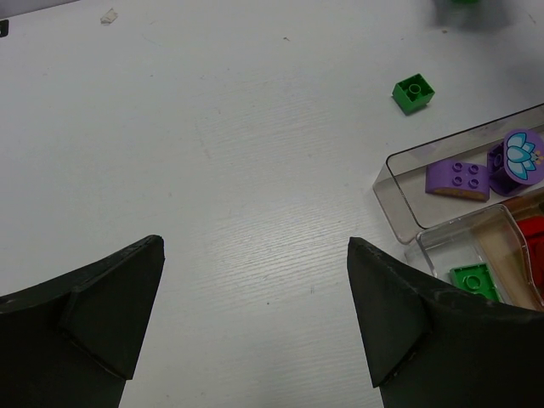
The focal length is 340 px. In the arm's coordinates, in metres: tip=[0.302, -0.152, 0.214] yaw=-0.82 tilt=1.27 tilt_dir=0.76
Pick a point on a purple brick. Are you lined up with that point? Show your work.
Purple brick: pixel (450, 178)
Going straight down, the gripper lands at: (270, 299)
Offset right in the picture ≈ 0.188 m
Offset up in the picture ≈ 0.116 m
Picture right, in the arm's axes = (cos(yaw), sin(yaw)) = (cos(-0.82), sin(-0.82)) = (0.682, -0.731)
Picture up, in the arm's axes = (-sin(yaw), cos(yaw)) = (0.731, 0.682)
Move = offset right * picture right + offset up * picture up = 0.188 * (0.682, -0.731) + 0.116 * (0.731, 0.682) = (0.213, -0.058) m
Target = tip + move = (0.302, -0.152) + (0.213, -0.058) = (0.515, -0.210) m
Length of the move = sqrt(0.213^2 + (-0.058)^2) = 0.221 m
Lined up (within 0.02 m)? 0.221 >= 0.02, so no
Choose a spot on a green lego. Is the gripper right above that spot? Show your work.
Green lego: pixel (412, 93)
Going straight down, the gripper lands at: (270, 299)
Offset right in the picture ≈ 0.164 m
Offset up in the picture ≈ 0.221 m
Picture right, in the arm's axes = (cos(yaw), sin(yaw)) = (cos(-0.82), sin(-0.82)) = (0.682, -0.731)
Picture up, in the arm's axes = (-sin(yaw), cos(yaw)) = (0.731, 0.682)
Move = offset right * picture right + offset up * picture up = 0.164 * (0.682, -0.731) + 0.221 * (0.731, 0.682) = (0.273, 0.031) m
Target = tip + move = (0.302, -0.152) + (0.273, 0.031) = (0.575, -0.121) m
Length of the move = sqrt(0.273^2 + 0.031^2) = 0.275 m
Lined up (within 0.02 m)? 0.275 >= 0.02, so no
